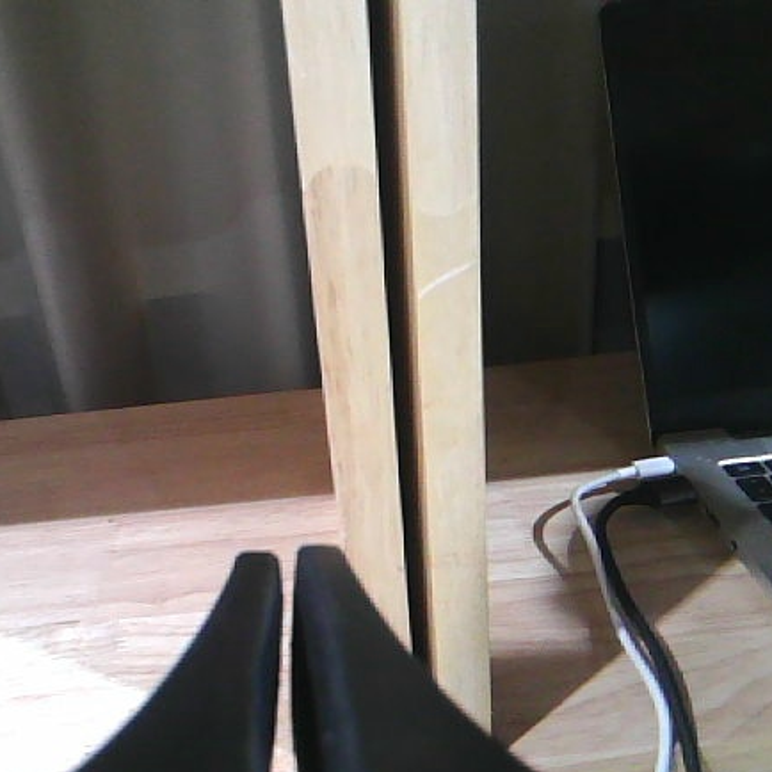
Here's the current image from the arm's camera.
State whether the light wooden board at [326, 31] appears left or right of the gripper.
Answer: right
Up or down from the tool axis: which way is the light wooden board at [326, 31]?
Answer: up
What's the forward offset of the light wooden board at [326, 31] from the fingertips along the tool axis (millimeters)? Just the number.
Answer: 107
